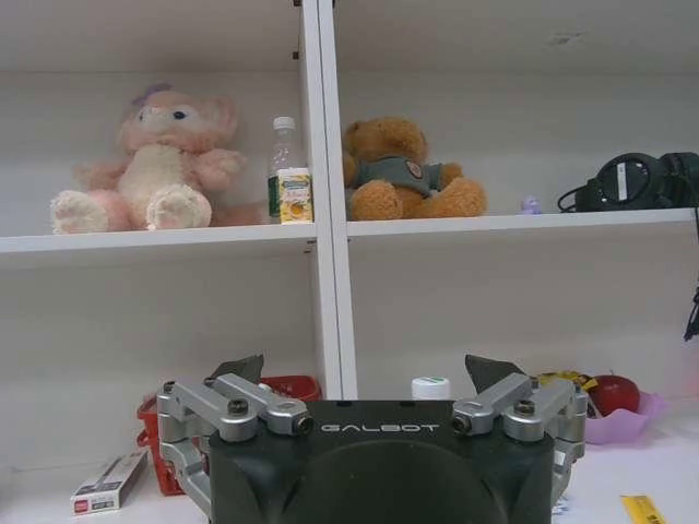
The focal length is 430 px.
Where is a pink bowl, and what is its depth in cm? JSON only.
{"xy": [623, 426], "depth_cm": 62.4}
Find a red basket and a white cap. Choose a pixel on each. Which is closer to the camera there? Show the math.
Red basket: pixel (297, 386), depth ≈ 73.8 cm
White cap: pixel (428, 388), depth ≈ 36.1 cm
Depths: 36.1 < 73.8
Closer to the camera: white cap
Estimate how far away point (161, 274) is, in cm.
73.8
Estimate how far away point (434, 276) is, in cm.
80.4
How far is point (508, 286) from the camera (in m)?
0.822
